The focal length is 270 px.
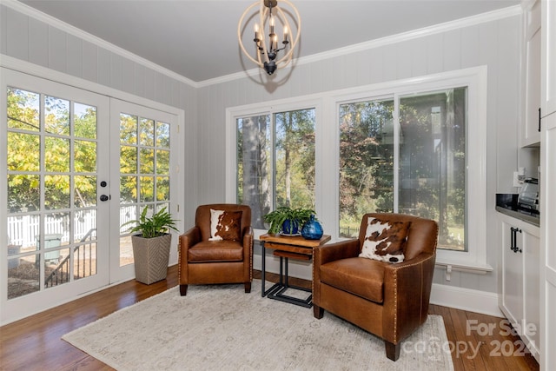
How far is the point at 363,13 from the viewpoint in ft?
7.64

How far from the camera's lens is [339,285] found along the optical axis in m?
1.98

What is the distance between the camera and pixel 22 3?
2189mm

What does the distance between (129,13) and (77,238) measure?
2.16 meters

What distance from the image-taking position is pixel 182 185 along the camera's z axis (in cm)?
373

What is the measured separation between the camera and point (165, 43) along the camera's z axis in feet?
9.27

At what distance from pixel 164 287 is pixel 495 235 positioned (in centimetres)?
321

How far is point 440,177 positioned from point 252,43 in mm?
2353

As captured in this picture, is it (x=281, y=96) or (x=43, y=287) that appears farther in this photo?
(x=281, y=96)

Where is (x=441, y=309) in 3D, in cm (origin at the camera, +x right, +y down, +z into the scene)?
(146, 111, 240)

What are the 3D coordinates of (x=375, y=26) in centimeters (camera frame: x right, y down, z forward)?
(91, -148, 252)

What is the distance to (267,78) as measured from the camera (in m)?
3.41

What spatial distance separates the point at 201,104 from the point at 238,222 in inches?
77.1

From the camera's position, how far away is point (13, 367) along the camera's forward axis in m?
1.63

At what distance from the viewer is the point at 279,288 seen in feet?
9.30

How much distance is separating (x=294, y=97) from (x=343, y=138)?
31.0 inches

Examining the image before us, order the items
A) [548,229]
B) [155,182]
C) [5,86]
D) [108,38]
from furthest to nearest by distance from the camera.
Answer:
1. [155,182]
2. [108,38]
3. [5,86]
4. [548,229]

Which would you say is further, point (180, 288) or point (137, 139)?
point (137, 139)

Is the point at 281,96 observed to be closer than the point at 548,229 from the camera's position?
No

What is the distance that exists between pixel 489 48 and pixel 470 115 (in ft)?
1.90

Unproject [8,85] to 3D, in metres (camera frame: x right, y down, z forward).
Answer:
(-2.18, -0.81, 2.18)

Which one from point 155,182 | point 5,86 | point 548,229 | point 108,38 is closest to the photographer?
point 548,229

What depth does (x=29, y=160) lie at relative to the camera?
7.61 ft
